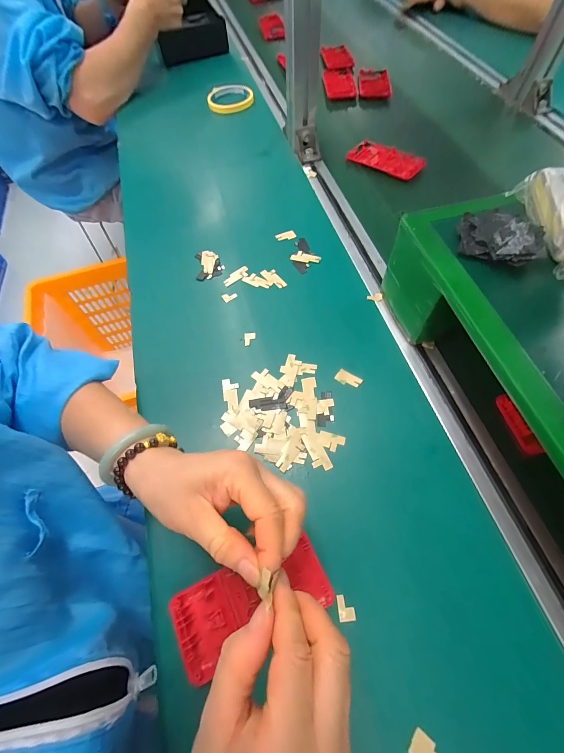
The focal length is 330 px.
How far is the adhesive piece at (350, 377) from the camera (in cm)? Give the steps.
Edge pixels: (336, 373), (359, 385)
Real size ≈ 2.9 cm
Size in pixels = √((359 − 336)² + (385 − 373)²) = 26 px
Distance from the camera = focal length × real size ÷ size in pixels = 330 × 2.9 ÷ 26 = 36.8 cm
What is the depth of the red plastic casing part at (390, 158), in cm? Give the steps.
Edge pixels: (352, 148), (420, 172)
Real size ≈ 11.9 cm
Size in pixels = √((420 − 352)² + (172 − 148)²) = 72 px
Distance from the camera = focal length × real size ÷ size in pixels = 330 × 11.9 ÷ 72 = 54.5 cm
